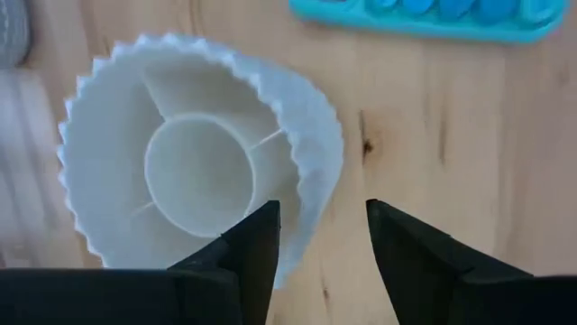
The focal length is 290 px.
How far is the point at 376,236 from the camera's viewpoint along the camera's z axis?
0.274 ft

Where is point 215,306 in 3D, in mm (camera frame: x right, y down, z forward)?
(-11, 21, 44)

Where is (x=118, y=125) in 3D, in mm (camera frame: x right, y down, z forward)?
(-92, -22, 154)

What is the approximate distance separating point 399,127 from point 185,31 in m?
0.19

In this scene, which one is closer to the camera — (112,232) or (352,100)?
(112,232)

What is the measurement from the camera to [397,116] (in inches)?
8.28

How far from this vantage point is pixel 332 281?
0.25 metres

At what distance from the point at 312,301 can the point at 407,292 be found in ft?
0.70

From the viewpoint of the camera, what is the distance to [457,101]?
0.20 metres

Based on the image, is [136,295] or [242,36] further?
[242,36]

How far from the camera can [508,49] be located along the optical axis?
185 mm

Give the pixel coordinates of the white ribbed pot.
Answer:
[203, 162]

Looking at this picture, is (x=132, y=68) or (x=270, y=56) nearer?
(x=132, y=68)

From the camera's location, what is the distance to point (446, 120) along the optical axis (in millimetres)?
202

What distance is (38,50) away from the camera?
27.6cm

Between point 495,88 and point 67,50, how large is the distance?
1.169ft

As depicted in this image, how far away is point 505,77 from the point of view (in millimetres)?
188

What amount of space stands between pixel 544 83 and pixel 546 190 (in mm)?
71
